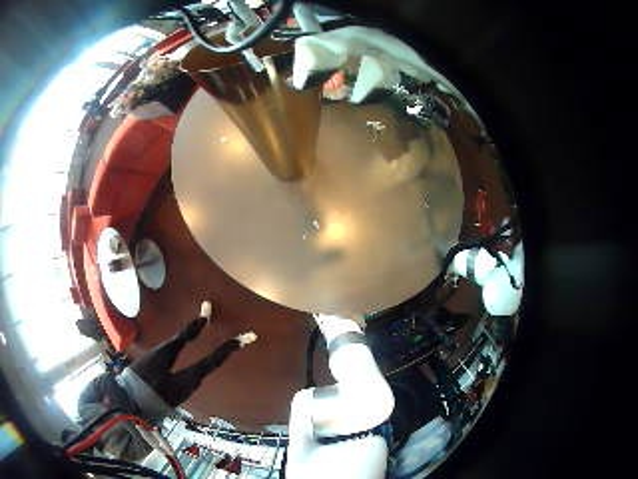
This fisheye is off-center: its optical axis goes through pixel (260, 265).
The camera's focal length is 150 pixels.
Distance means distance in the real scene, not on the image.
The distance separating the spot at pixel (x=274, y=208) and the spot at pixel (x=134, y=188) is roughly 1.45 meters.
The spot at pixel (x=160, y=224) appears at a camera distance of 1.38 meters.
The range from the camera to the spot at pixel (x=156, y=336) is 1.87 meters.
Between the spot at pixel (x=134, y=188) and the spot at pixel (x=258, y=218), the greater distance from the camera belongs to the spot at pixel (x=134, y=188).
Looking through the camera, the spot at pixel (x=274, y=208) is about 0.31 meters away.
From the camera's viewpoint, the closer of the spot at pixel (x=252, y=398) and the spot at pixel (x=180, y=242) is the spot at pixel (x=180, y=242).
In the real scene, the spot at pixel (x=258, y=218) and the spot at pixel (x=252, y=398) are separated by 2.36 meters, point to point.
